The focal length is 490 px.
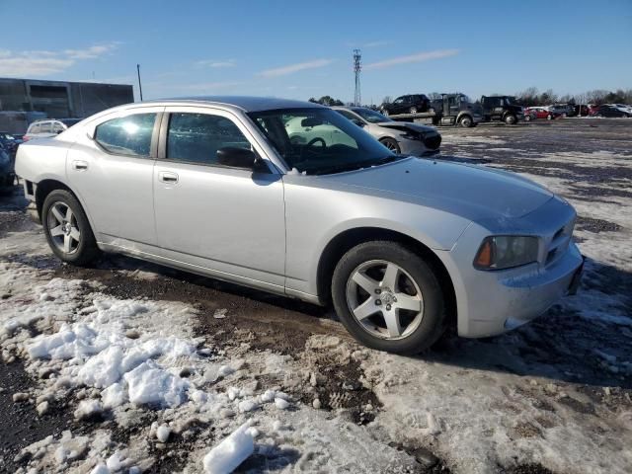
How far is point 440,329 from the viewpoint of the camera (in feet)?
9.49

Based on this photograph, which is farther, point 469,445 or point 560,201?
point 560,201

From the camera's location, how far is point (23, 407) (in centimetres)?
259

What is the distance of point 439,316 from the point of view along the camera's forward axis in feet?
9.36

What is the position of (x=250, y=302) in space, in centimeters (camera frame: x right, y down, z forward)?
(-53, 53, 398)

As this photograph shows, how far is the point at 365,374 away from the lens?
2.91m

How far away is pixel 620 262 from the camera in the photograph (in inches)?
190

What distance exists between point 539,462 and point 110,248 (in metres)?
3.71

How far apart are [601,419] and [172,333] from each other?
263cm

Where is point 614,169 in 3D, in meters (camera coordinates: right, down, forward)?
(6.93, -1.57, 11.33)

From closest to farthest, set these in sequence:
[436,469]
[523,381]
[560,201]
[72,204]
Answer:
[436,469], [523,381], [560,201], [72,204]

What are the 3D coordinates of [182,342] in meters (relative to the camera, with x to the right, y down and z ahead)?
(-0.89, 0.70, 3.23)

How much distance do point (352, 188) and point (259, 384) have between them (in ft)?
4.36

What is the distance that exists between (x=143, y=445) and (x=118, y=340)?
3.63 feet

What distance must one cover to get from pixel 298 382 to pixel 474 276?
1.17m

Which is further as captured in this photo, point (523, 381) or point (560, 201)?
point (560, 201)

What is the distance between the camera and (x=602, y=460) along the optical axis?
2197 millimetres

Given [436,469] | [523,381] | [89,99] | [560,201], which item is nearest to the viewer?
[436,469]

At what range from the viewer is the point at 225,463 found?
2125 millimetres

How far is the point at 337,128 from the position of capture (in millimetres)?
4160

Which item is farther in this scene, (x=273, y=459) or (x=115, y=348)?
(x=115, y=348)

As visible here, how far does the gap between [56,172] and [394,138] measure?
8717mm

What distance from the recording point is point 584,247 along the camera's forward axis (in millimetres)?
5270
